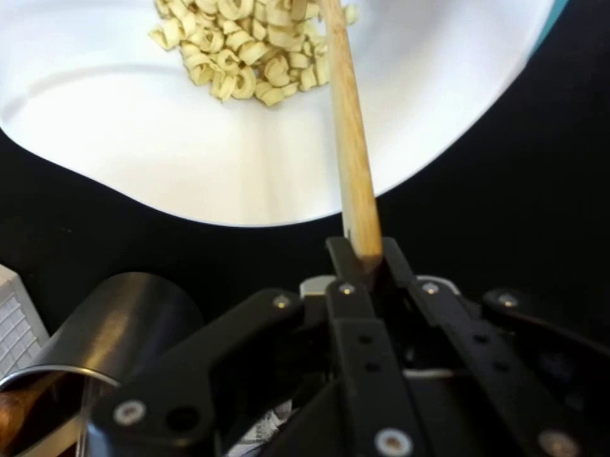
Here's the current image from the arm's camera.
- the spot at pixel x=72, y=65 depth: 11 inches
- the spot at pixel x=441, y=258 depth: 17 inches
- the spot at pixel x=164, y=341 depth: 15 inches
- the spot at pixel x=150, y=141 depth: 12 inches
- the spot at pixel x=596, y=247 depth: 17 inches
